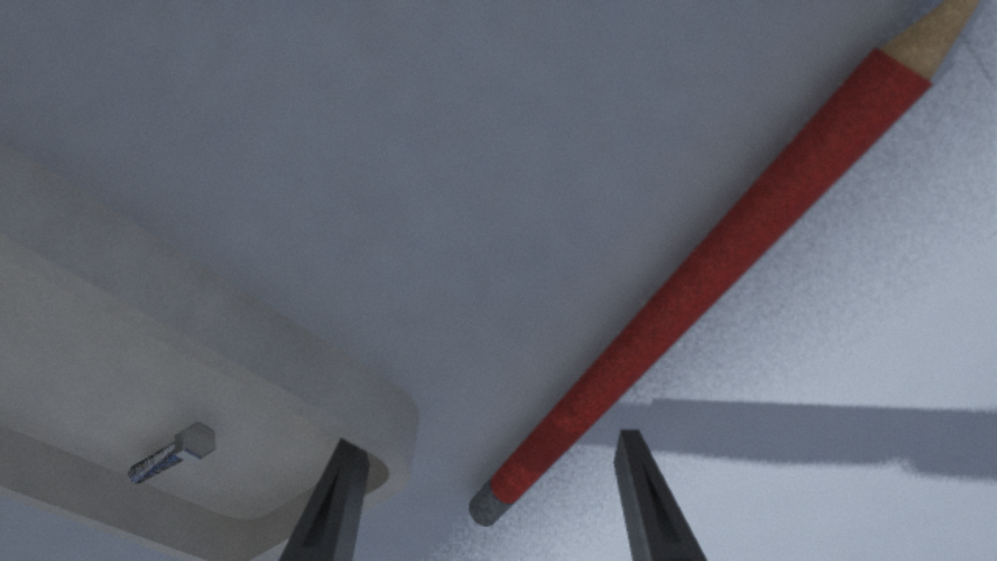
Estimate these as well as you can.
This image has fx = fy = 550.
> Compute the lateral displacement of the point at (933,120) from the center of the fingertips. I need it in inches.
right: 2.6
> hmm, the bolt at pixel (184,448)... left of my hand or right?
left
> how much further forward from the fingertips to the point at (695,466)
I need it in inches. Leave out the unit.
0.4
